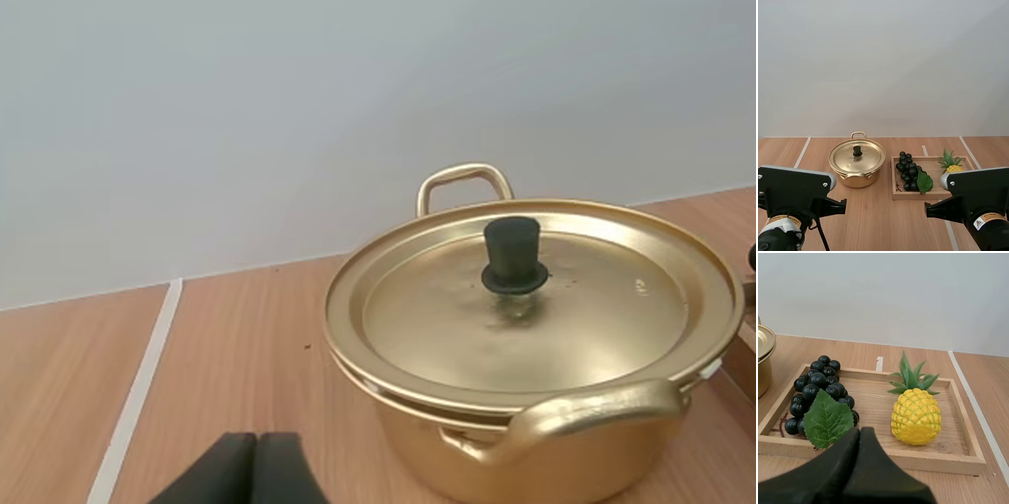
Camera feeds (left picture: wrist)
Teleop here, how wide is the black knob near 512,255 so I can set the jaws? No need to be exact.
2 centimeters
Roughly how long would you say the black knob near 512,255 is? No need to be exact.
3 centimeters
